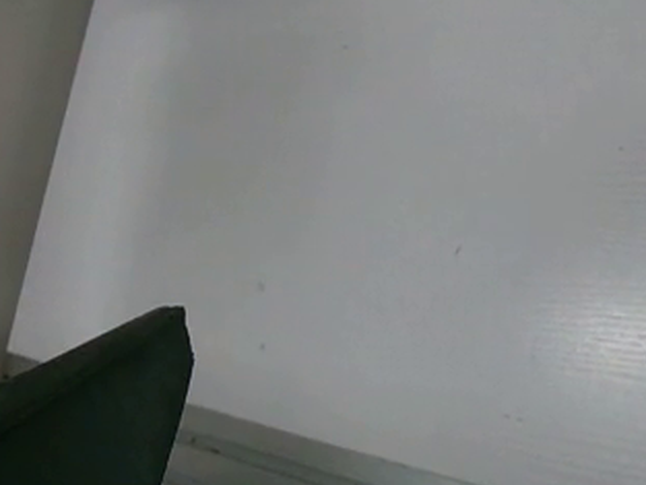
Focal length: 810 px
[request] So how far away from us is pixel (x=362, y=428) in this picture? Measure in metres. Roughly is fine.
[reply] approx. 0.43 metres
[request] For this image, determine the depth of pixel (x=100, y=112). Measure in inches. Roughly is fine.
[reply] approx. 31 inches
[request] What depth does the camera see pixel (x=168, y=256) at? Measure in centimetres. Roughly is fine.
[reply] approx. 63 centimetres
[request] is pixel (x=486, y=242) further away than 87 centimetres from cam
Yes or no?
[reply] no
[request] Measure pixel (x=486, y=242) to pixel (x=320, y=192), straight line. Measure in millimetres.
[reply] approx. 140 millimetres
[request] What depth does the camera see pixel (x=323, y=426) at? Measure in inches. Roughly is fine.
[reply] approx. 18 inches
